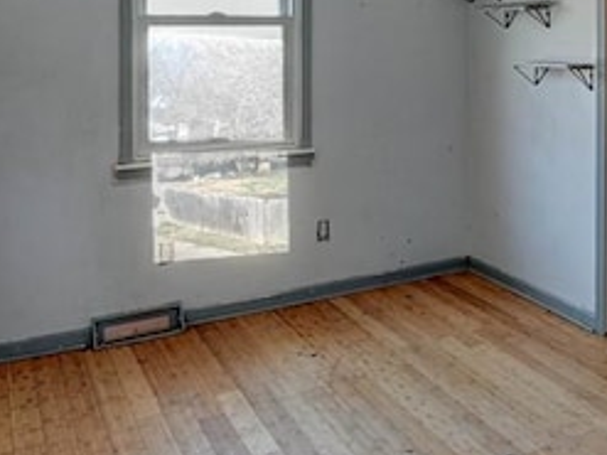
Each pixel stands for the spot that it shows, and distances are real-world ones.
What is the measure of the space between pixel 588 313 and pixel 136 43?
99.4 inches

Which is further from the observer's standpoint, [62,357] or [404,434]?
[62,357]

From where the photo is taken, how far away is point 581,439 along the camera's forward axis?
307 cm

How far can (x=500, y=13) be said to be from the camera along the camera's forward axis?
472cm

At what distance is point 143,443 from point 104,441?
147 mm

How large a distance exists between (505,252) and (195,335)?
1747 millimetres

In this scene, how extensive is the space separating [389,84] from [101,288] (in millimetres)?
1849

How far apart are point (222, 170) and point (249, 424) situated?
5.18 feet

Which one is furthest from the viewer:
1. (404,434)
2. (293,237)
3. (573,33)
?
(293,237)

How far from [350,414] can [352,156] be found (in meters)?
1.84

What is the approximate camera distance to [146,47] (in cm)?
440

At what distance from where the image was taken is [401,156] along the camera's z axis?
502cm

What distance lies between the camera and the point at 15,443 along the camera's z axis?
3403 mm

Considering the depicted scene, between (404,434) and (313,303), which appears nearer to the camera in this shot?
(404,434)

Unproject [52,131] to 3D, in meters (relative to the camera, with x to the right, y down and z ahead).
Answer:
(-1.10, -0.43, 4.27)

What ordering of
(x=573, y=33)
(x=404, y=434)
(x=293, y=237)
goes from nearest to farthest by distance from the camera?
(x=404, y=434), (x=573, y=33), (x=293, y=237)

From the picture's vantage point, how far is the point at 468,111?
5147mm

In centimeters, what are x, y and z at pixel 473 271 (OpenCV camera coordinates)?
(102, 27, 523)

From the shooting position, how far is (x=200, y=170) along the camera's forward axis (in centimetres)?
456

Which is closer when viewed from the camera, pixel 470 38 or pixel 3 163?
pixel 3 163

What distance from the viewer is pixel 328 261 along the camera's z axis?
4936mm

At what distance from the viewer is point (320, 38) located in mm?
4724

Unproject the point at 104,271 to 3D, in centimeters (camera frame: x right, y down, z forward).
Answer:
(-92, 21, 445)
